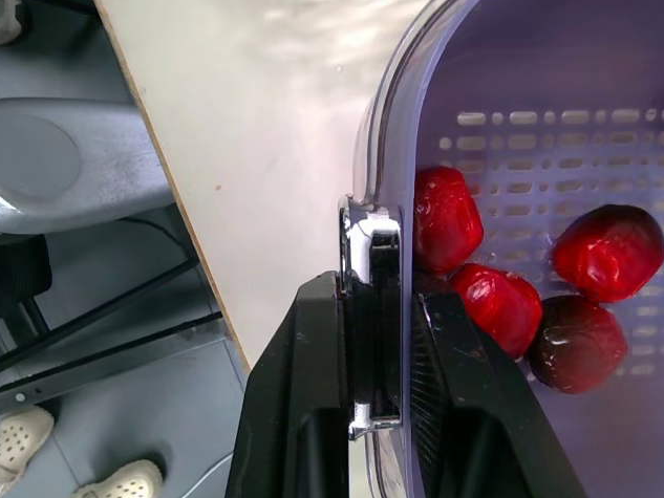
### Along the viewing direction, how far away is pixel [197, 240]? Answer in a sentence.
Pixel [197, 240] sits about 16.0 cm away.

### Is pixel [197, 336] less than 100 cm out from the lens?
yes

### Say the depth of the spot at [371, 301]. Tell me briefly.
About 7.9 cm from the camera.

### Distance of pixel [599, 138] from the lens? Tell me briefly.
Approximately 13.8 cm.

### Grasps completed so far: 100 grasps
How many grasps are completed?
100 grasps have been completed so far.

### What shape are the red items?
They are roundish and a bit lumpy.

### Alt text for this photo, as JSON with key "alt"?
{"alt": "A black gripper at the rim of a purple basket holding shiny red items, beside a pale tabletop"}

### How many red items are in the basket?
There are four red items in the basket.

